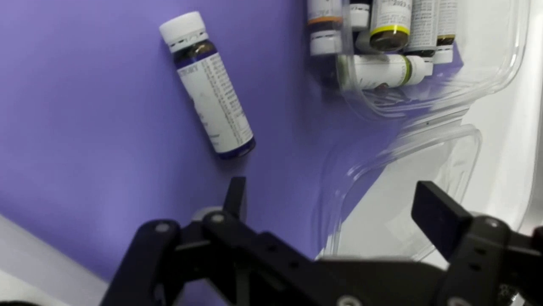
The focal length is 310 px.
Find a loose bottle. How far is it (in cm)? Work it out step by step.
Position in the image: (216, 103)
Opposite edges: (177, 17), (240, 156)
Size in pixels = √((240 - 177)² + (156 - 17)²) = 153 px
True size ≈ 7.7 cm
Distance = focal length × true size / size in pixels = 310 × 7.7 / 153 = 15.6 cm
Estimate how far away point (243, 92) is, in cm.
19.5
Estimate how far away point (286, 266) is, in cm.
8.4
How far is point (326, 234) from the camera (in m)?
0.250
